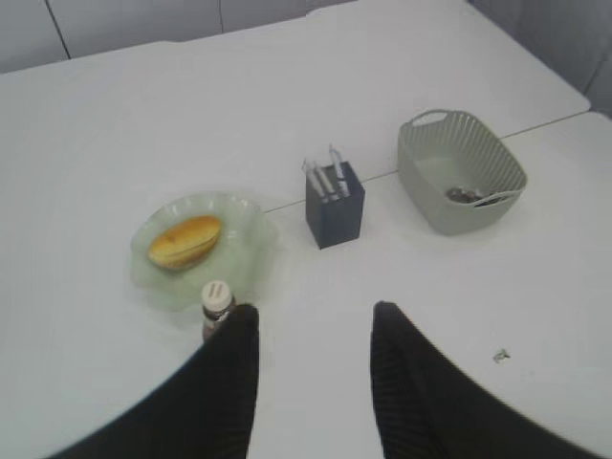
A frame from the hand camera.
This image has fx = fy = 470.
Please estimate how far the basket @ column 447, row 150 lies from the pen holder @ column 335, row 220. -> 30.6 centimetres
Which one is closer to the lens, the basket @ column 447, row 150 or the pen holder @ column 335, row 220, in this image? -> the pen holder
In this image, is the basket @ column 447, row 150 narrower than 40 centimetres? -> yes
